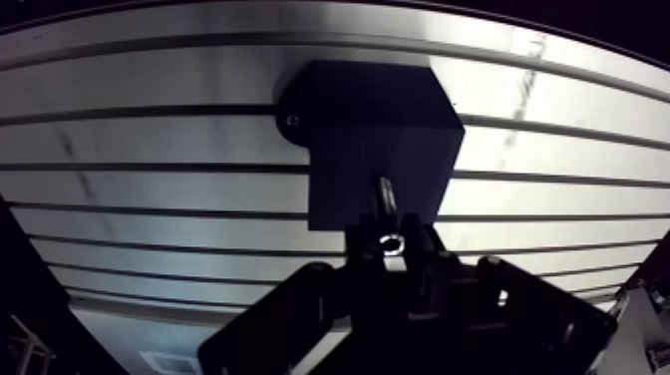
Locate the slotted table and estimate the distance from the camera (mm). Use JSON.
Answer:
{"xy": [150, 140], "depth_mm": 258}

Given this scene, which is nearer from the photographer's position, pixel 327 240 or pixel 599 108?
pixel 599 108

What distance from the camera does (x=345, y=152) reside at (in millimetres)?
181

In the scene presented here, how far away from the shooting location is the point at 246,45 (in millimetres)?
215

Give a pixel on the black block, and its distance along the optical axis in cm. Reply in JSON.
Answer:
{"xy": [369, 109], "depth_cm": 18.3}

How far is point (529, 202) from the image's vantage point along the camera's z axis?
0.308 m

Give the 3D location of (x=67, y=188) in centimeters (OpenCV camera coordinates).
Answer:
(-22.8, -0.2, 29.0)

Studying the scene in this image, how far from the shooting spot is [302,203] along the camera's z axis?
30.5 centimetres

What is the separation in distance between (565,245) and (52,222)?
21.48 inches

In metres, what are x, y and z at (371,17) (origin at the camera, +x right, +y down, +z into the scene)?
(0.029, -0.101, 0.204)

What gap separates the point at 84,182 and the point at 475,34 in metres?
0.321

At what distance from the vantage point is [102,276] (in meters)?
0.381

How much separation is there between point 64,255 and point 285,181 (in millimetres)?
283

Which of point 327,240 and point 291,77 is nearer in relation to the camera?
point 291,77

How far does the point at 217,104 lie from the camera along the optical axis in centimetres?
24.8

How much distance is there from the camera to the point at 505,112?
246 mm

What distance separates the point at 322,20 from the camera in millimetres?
205

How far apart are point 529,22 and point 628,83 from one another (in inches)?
4.67
